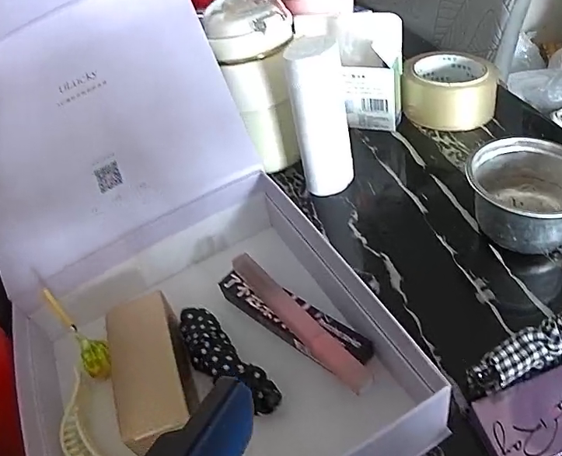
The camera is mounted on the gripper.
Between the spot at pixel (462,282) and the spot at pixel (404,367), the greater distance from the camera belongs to the spot at pixel (462,282).
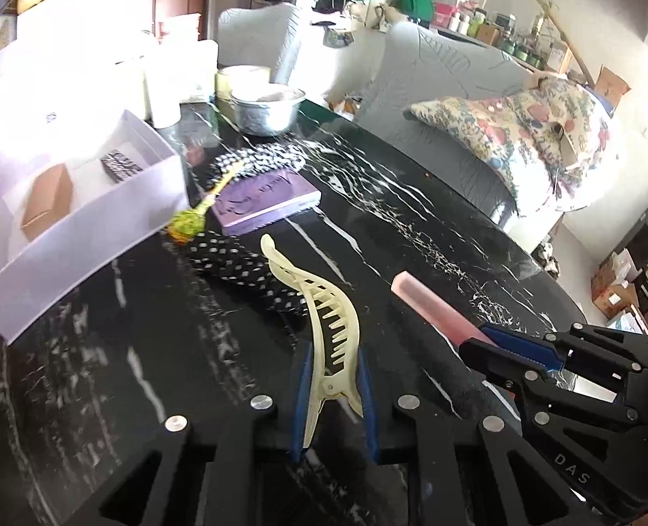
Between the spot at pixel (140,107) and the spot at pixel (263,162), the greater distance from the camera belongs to the spot at pixel (140,107).
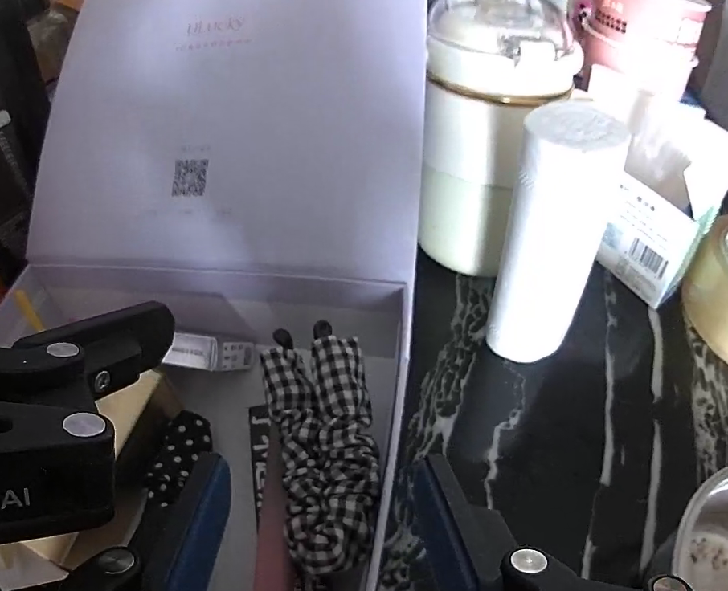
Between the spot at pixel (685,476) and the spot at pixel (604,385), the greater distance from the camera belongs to the spot at pixel (604,385).
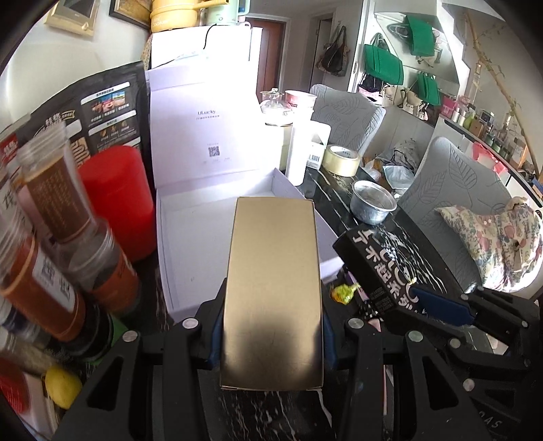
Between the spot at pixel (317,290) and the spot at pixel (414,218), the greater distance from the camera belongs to the spot at pixel (414,218).
